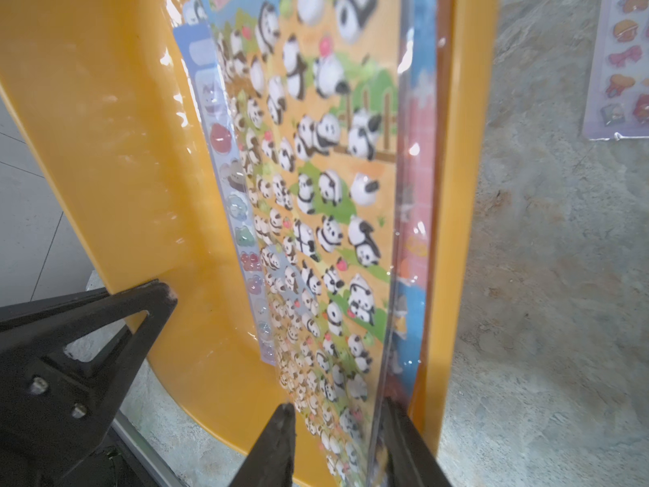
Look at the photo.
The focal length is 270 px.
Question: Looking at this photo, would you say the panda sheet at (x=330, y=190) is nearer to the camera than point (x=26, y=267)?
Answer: Yes.

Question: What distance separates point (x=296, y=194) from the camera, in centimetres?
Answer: It's about 9.3 cm away.

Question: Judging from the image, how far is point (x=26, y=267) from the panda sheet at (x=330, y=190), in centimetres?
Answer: About 63.0 cm apart.

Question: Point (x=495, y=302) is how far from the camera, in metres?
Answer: It's about 0.180 m away.

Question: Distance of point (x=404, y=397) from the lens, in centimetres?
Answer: 8.1 cm.

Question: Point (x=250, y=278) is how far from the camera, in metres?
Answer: Depth: 0.181 m.

